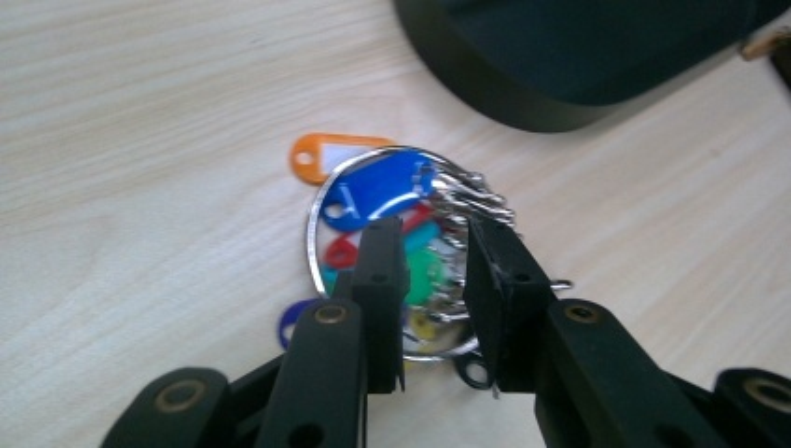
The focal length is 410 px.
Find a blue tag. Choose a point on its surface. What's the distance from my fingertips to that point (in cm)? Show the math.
Where the fingertips would meet: pixel (430, 251), depth: about 11.4 cm
Blue tag: pixel (374, 191), depth: about 15.9 cm
Forward = object depth - fingertip depth = 15.9 - 11.4 = 4.5 cm
Right of the fingertips: about -1.8 cm
Down from the fingertips: about -2.0 cm
Distance = sqrt(forward^2 + right^2 + down^2) = sqrt(4.5^2 + (-1.8)^2 + (-2.0)^2) = 5.2 cm
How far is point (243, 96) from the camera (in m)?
0.165
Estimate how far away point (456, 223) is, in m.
0.162
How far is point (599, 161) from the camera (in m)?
0.212
